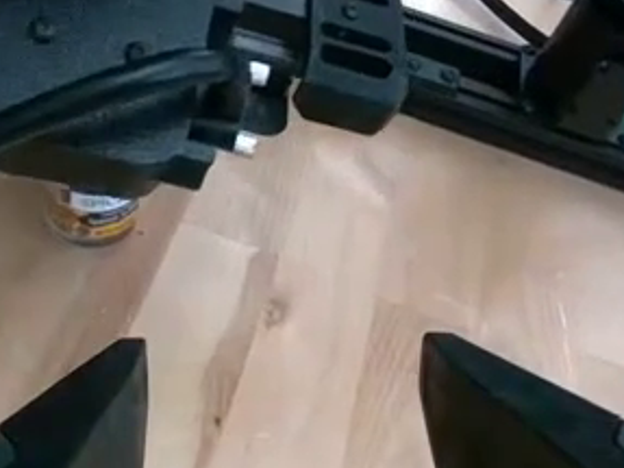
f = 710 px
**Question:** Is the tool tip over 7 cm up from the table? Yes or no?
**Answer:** Yes.

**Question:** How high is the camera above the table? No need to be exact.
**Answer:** 25 cm.

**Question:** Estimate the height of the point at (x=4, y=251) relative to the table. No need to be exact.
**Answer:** 0 cm.

